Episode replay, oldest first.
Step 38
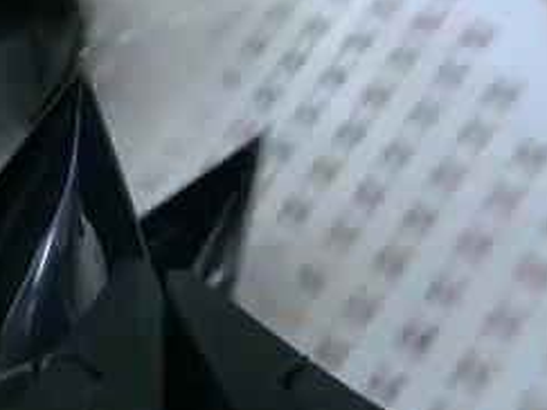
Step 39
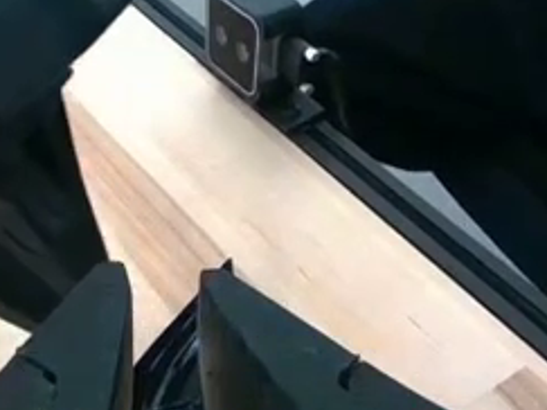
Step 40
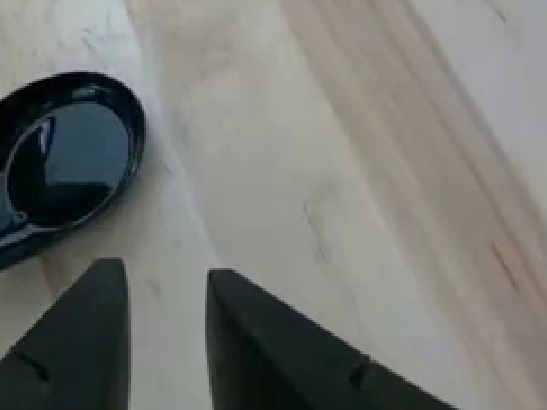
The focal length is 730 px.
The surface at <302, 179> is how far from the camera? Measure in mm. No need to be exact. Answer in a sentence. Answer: The estimated depth of the surface at <302, 179> from the camera is 202 millimeters.
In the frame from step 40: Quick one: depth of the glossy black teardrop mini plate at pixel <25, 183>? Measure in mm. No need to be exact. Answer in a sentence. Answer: The distance from the camera to the glossy black teardrop mini plate at pixel <25, 183> is 193 millimeters.
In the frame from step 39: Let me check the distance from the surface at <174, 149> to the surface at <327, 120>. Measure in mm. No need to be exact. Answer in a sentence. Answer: Measured point to point, the surface at <174, 149> and the surface at <327, 120> are 74 millimeters apart.
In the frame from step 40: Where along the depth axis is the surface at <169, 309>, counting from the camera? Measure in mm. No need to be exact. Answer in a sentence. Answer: The surface at <169, 309> lies at roughly 191 millimeters from the camera.
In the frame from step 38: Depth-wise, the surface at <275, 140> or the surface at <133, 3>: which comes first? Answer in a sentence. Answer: Of the two, the surface at <275, 140> and the surface at <133, 3>, the one nearest the camera is the surface at <275, 140>.
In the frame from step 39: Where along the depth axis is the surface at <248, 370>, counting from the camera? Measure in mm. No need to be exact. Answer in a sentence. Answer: The image puts the surface at <248, 370> at a depth of 81 millimeters.
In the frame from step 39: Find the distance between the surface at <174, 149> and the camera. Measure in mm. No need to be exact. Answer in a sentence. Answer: The camera sees the surface at <174, 149> at a depth of 352 millimeters.
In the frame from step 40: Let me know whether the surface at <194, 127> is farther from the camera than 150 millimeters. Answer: Yes.
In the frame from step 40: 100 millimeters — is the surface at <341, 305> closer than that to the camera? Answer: No.
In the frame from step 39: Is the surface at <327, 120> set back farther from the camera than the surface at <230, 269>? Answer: Yes.
